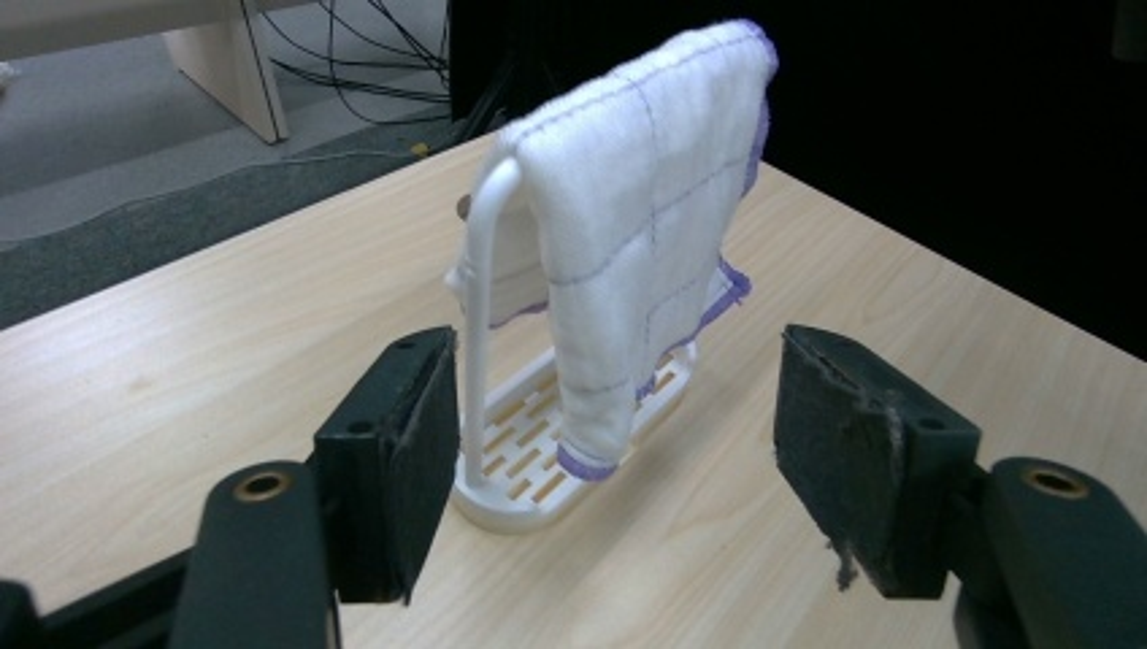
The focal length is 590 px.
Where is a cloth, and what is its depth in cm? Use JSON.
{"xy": [634, 152], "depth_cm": 17.5}
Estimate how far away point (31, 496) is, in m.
0.266
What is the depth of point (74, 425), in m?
0.292
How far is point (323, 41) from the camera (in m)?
1.928
